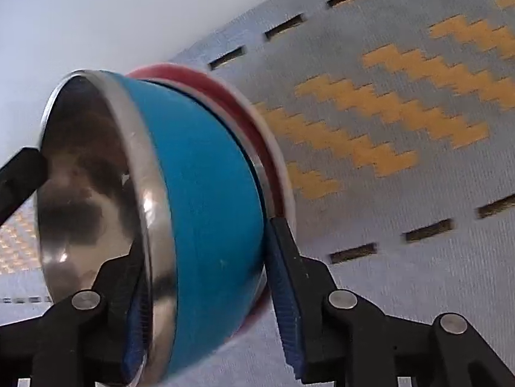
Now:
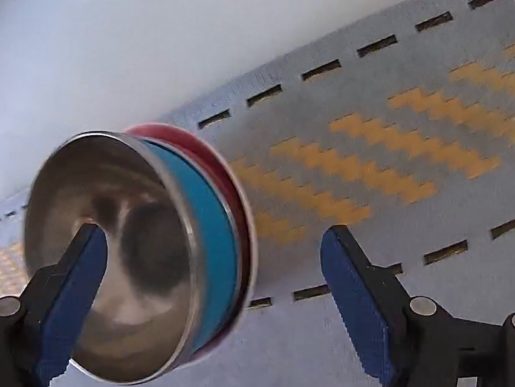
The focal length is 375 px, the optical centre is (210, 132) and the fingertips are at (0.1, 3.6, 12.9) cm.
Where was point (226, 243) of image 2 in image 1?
[253, 205]
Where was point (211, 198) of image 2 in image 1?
[233, 148]
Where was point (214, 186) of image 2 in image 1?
[238, 134]
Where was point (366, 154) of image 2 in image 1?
[407, 92]
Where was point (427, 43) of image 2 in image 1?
out of view
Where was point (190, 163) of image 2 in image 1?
[208, 107]
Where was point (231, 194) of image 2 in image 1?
[257, 142]
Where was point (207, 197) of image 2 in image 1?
[227, 147]
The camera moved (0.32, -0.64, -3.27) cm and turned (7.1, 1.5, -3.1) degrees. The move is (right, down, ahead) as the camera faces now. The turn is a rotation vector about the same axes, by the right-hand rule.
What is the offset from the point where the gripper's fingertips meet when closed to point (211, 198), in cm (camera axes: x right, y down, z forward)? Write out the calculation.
Same point in image 1: (233, 148)
Lens distortion: small
Corrected for the turn = (233, 148) rotated by (-7.1, -1.5, 3.1) degrees = (221, 196)
Disparity in x = 221 - 211 = 10 px
Pixels from centre = 221 - 210 = 11 px
Depth = (focal length * move right - pixels from centre * move ahead) / disparity = (375 * 0.32 - 11 * (-3.27)) / 10 = (120 - (-35.97)) / 10 = 155.97 / 10 = 15.6 cm
Right of the camera = (x - centre x) * depth / focal length = (211 - 210) * 15.6 / 375 = 0.0 cm
Down from the camera = (y - centre y) * depth / focal length = (198 - 132) * 15.6 / 375 = 2.7 cm
From the fingertips = (right, down, depth) - fingertips = (0.0, 2.7, 15.6) - (0.1, 3.6, 12.9) = (-0.1, -0.9, 2.7) cm
Would the fingertips close on that exact spot? no
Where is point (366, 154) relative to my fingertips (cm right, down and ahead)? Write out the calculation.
Same point in image 1: (407, 92)
Lens distortion: too large to triangulate
Estimated depth ~ 19.7 cm
Right of the camera ~ 8.7 cm
Down from the camera ~ 1.2 cm
From the fingertips = (right, down, depth) - fingertips = (8.7, 1.2, 19.7) - (0.1, 3.6, 12.9) = (8.6, -2.4, 6.8) cm
Would the fingertips close on that exact spot? no
